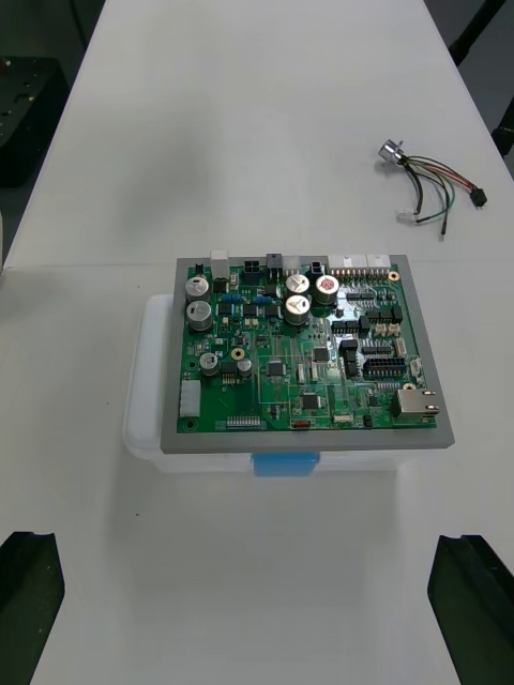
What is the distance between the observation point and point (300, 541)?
0.375 m

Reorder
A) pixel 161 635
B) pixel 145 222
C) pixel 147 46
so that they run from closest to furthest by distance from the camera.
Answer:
pixel 161 635, pixel 145 222, pixel 147 46

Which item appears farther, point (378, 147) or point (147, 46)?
point (147, 46)

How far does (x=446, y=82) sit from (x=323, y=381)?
0.750 m

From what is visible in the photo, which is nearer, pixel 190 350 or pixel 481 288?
pixel 190 350

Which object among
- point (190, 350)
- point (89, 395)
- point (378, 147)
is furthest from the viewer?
point (378, 147)

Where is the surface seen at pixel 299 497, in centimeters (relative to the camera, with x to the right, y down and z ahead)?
(4.5, 14.4, 39.4)

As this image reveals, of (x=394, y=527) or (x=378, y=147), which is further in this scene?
(x=378, y=147)

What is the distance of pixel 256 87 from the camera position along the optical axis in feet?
2.458

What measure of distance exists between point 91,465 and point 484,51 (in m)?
2.885

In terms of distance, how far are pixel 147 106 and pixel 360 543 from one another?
73.5cm

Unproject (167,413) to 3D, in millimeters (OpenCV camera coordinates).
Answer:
(-56, 47, 281)

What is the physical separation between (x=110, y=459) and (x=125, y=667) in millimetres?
168

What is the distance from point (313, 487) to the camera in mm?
398

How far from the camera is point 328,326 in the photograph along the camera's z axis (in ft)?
1.031

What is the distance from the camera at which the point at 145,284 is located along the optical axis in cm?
51.5

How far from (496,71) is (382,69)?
194.3 centimetres

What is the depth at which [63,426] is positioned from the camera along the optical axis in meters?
0.422

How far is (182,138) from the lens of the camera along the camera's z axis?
67.1 cm

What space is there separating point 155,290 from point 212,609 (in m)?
0.339

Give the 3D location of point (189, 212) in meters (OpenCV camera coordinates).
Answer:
(-0.086, -0.182, 0.582)

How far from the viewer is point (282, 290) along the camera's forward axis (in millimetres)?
330

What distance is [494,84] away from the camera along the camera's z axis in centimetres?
210.0
